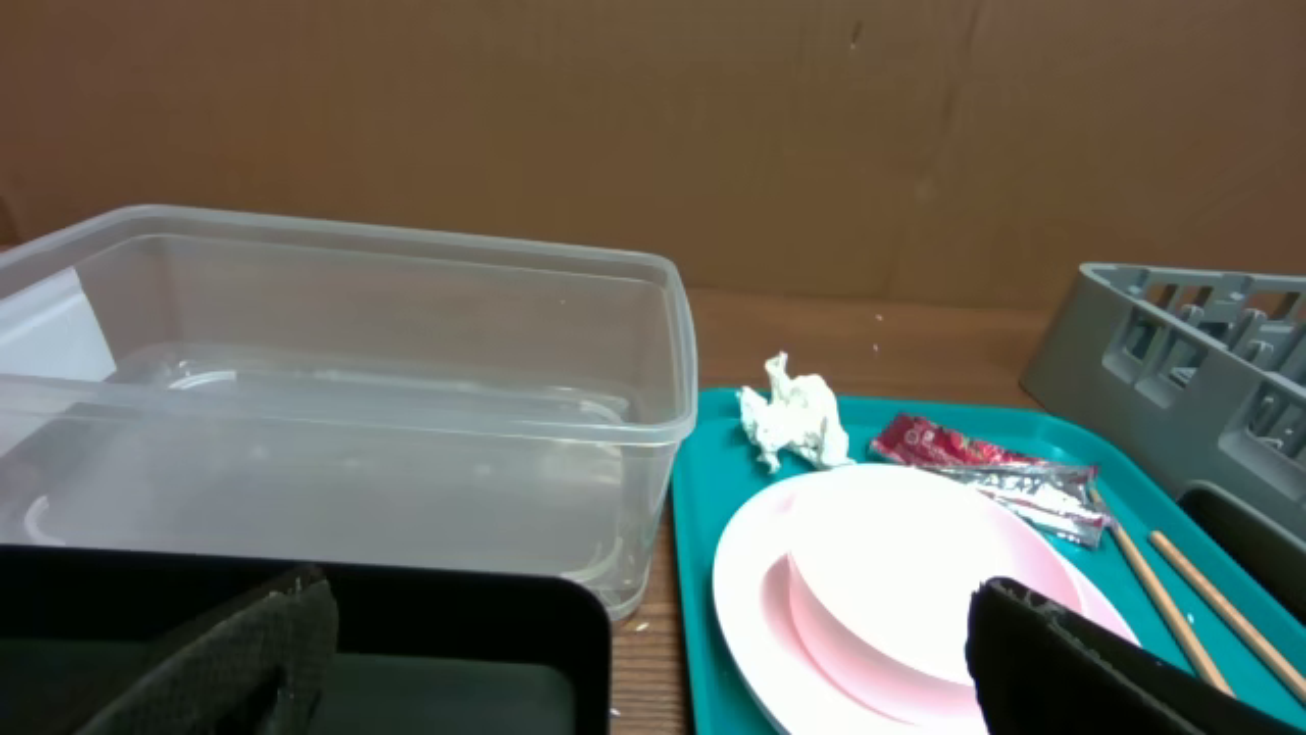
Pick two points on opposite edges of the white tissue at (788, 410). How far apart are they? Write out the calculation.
Actual size ~ 6.8 cm
Edge pixels: (771, 359), (804, 458)
Size in the image = sqrt((804 - 771)**2 + (458 - 359)**2) = 104 px
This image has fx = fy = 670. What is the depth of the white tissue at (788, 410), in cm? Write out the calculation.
Depth = focal length * actual size / size in the image = 670 * 6.8 / 104 = 43.8 cm
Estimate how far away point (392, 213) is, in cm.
57.4
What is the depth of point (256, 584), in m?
0.246
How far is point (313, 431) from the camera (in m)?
0.234
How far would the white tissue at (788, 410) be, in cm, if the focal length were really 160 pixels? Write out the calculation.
Depth = focal length * actual size / size in the image = 160 * 6.8 / 104 = 10.5 cm
